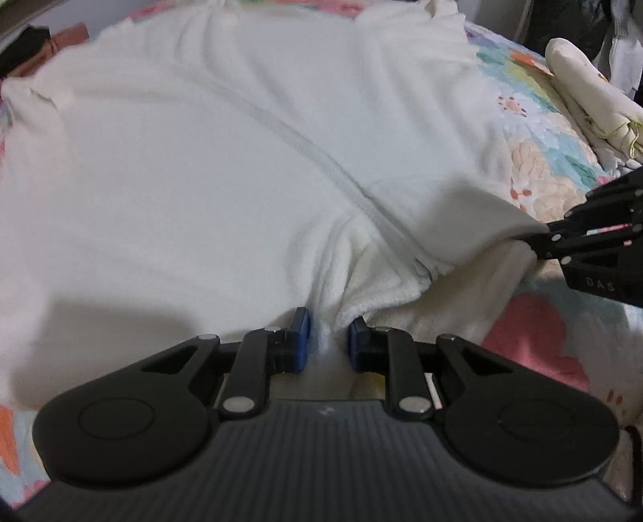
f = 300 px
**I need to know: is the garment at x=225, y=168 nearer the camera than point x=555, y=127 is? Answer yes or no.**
Yes.

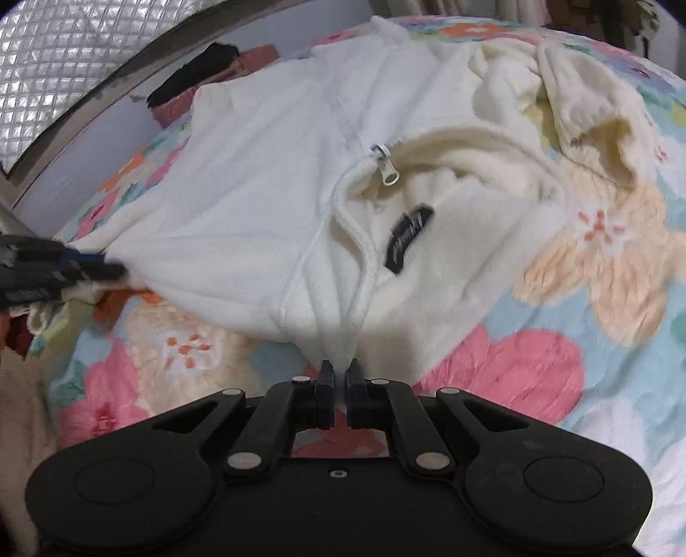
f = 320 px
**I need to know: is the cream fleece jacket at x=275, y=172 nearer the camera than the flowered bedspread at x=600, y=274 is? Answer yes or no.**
No.

